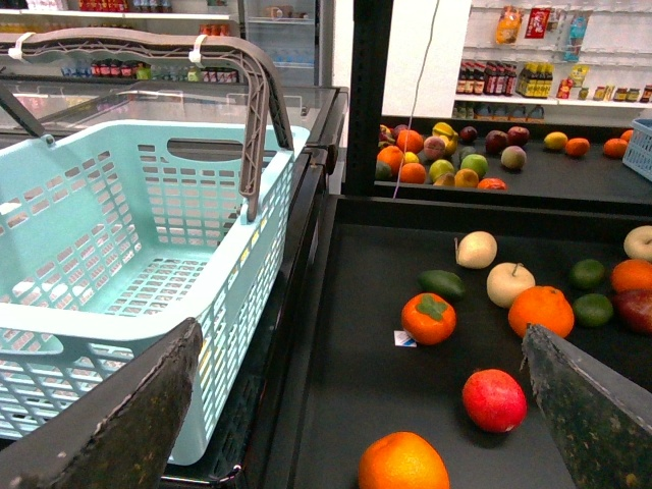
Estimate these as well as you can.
Q1. Calculate the distance from the teal basket at (132, 223) to pixel (130, 214).
A1. They're about 13 mm apart.

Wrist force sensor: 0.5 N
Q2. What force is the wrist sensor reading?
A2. 0.5 N

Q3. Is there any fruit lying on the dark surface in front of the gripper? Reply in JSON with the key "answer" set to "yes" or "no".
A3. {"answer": "yes"}

Q4. What distance separates the teal basket at (132, 223) from the camera?
A4. About 559 mm from the camera.

Q5. I'm checking: pixel (487, 453) further than 1000 mm from the camera? (Y/N)
A5. N

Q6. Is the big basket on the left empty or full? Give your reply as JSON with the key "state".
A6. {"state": "empty"}

Q7. For pixel (95, 391) and pixel (130, 214), which is farther from the camera?
A7. My answer is pixel (130, 214).

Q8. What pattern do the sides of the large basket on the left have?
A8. Rows of small slots

